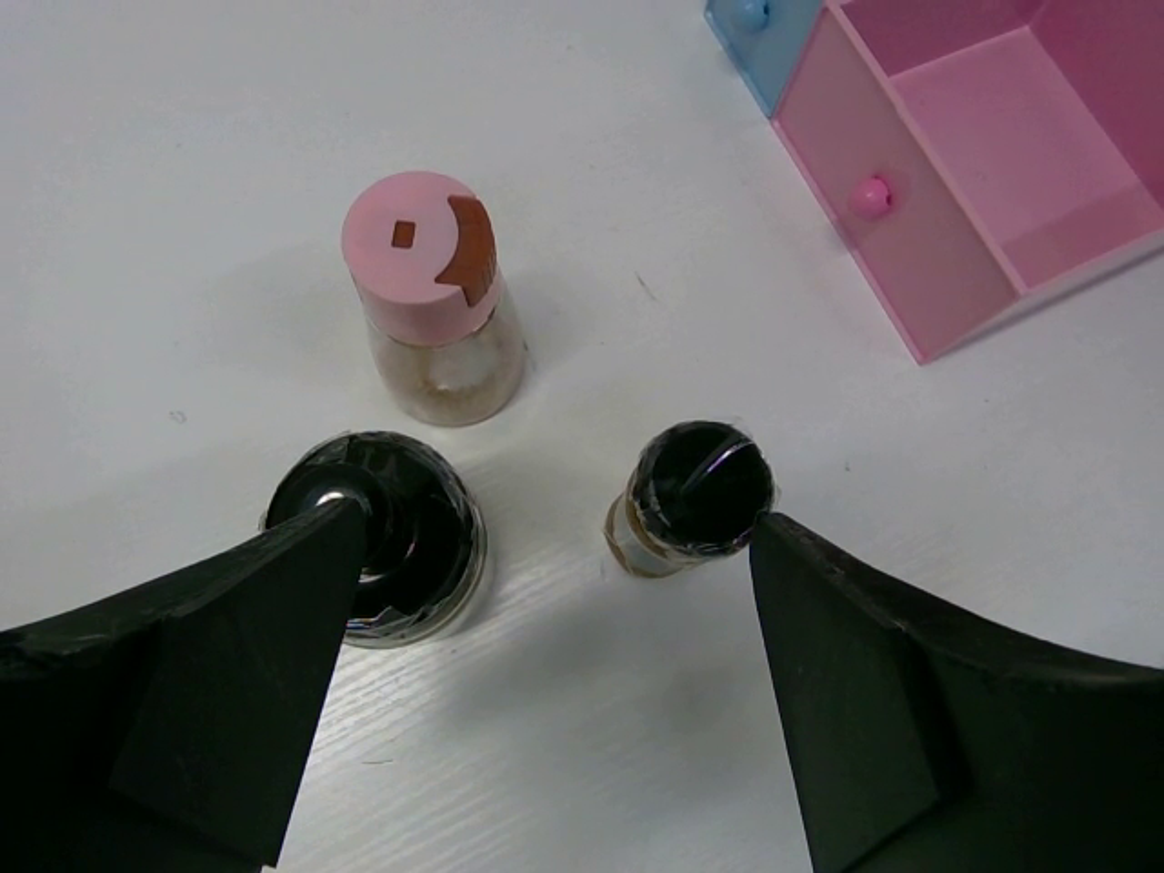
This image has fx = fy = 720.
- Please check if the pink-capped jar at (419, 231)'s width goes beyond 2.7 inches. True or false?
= False.
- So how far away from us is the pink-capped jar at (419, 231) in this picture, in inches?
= 8.6
